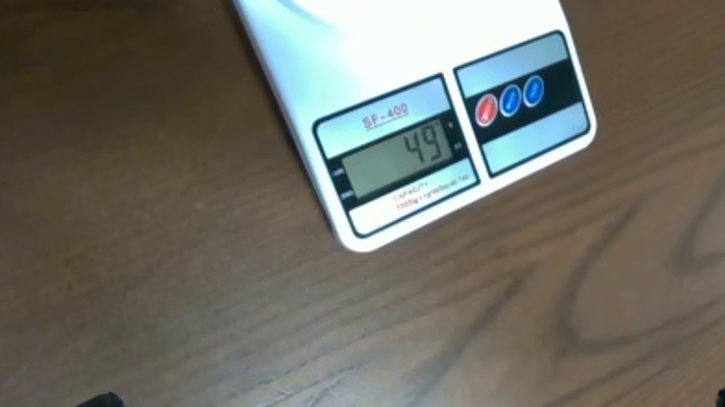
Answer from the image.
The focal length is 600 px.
Operator: How far back from the lens is point (x=418, y=369)? No need to be exact. Tell me briefly.
Robot: Somewhere near 29 cm.
Operator: Looking at this photo, what's the depth of point (x=108, y=80)? No need to be exact. Tell me briefly.
Robot: The camera is 26 cm from point (x=108, y=80).
Operator: What is the depth value of point (x=548, y=60)? No need to be exact. Tell me briefly.
Robot: I'd say 30 cm.
